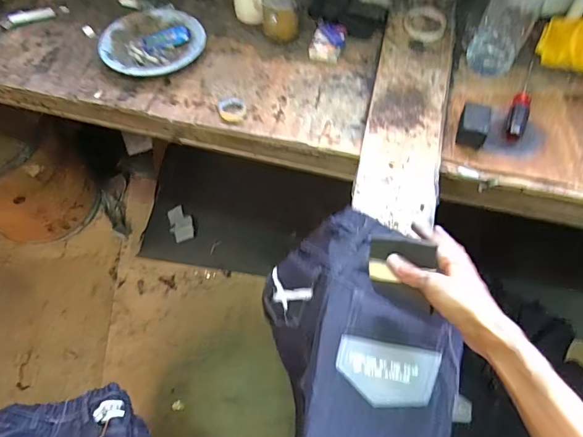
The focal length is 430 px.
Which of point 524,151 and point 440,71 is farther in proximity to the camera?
point 440,71

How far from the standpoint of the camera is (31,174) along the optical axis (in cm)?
134.3

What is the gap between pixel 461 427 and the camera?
1.006 m

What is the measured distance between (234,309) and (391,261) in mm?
1088

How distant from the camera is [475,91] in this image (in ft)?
2.679

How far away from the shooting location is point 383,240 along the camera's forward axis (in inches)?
19.28

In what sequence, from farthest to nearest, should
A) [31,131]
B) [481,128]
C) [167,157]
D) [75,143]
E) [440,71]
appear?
[167,157] → [75,143] → [31,131] → [440,71] → [481,128]

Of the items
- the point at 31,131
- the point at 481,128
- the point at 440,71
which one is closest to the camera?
the point at 481,128

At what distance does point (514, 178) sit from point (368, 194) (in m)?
0.252

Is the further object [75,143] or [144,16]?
[75,143]

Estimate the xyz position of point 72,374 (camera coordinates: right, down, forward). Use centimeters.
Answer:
(-72.0, 51.5, 140.5)

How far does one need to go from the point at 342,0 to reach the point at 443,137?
390 millimetres

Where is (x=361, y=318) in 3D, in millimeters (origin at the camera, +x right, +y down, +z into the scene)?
(89, 128, 545)

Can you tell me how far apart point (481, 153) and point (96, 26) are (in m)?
0.850

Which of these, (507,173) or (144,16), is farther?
(144,16)

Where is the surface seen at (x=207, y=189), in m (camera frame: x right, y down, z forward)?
(-0.309, -0.108, 1.576)

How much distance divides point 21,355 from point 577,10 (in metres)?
1.823

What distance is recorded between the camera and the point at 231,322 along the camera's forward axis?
4.839ft

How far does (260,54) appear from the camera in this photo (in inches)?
34.44

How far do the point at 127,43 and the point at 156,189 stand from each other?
878mm

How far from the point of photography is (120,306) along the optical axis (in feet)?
4.982

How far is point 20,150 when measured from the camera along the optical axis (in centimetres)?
130.0

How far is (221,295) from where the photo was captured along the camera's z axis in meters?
1.516
